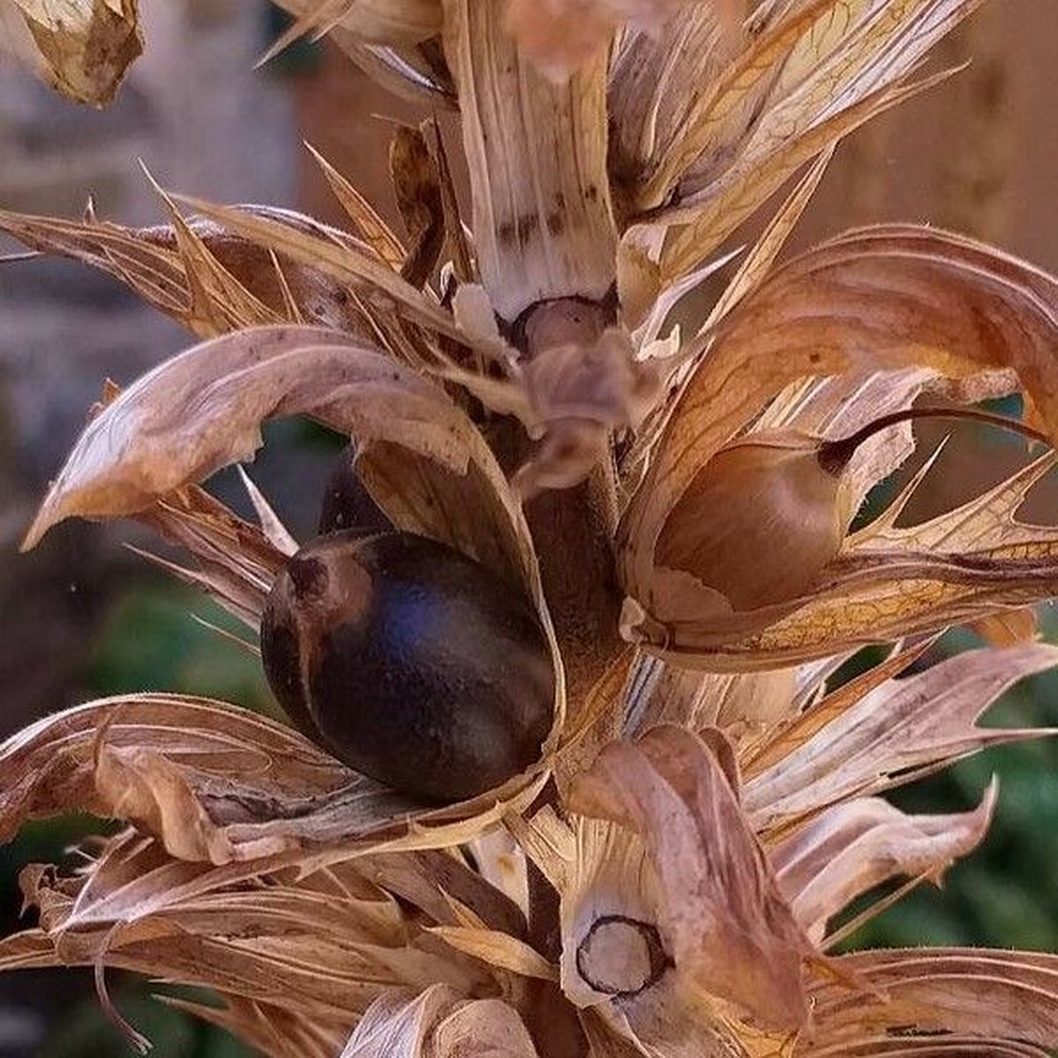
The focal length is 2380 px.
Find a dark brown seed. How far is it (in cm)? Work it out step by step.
Position in the image: (409, 663)
Edges: (279, 579), (540, 748)
Size in the image = √((540 - 279)² + (748 - 579)²) = 311 px
Actual size ≈ 2.2 cm
Distance from the camera = focal length · actual size / size in the image = 2380 · 2.2 / 311 = 16.8 cm
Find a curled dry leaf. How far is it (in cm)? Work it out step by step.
Position in the image: (341, 397)
Edges: (103, 413), (510, 492)
Size in the image = √((510 - 103)² + (492 - 413)²) = 415 px
Actual size ≈ 2.7 cm
Distance from the camera = focal length · actual size / size in the image = 2380 · 2.7 / 415 = 15.5 cm
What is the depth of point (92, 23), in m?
0.168
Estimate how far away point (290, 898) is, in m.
0.194
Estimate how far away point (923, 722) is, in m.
0.216
